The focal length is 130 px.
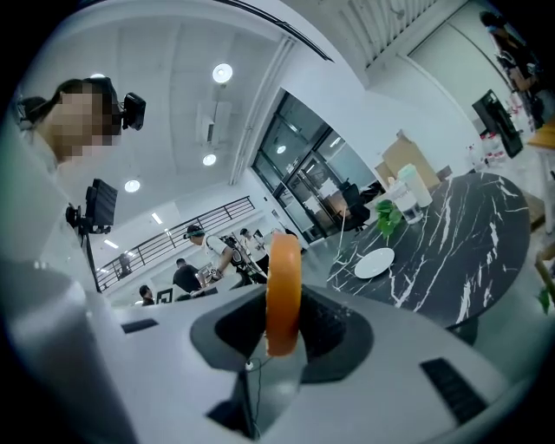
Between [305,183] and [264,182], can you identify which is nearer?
[305,183]

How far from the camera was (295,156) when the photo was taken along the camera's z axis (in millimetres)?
4230

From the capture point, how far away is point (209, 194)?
5.552m

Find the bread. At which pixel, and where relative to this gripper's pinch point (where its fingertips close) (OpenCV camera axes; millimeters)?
(284, 287), offset (9, -6, -21)

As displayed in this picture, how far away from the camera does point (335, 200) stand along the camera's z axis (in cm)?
384.6

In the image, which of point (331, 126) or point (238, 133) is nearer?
point (331, 126)

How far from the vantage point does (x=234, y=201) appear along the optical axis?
229.84 inches

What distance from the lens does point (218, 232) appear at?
4761 mm

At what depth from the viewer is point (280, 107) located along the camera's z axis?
3.651 m

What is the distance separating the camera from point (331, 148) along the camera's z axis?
10.736 ft

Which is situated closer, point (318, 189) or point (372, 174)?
point (372, 174)

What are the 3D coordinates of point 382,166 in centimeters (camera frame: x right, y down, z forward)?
(217.2, -115.1, 227.9)

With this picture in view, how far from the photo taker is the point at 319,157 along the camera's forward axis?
3587 millimetres

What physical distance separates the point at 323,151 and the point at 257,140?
264.4cm

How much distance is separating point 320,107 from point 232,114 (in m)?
3.106

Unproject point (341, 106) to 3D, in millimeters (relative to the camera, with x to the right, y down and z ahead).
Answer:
(1367, -2589, 2276)

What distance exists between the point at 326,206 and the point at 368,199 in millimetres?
1596

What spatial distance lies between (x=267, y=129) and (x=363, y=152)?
11.814 ft
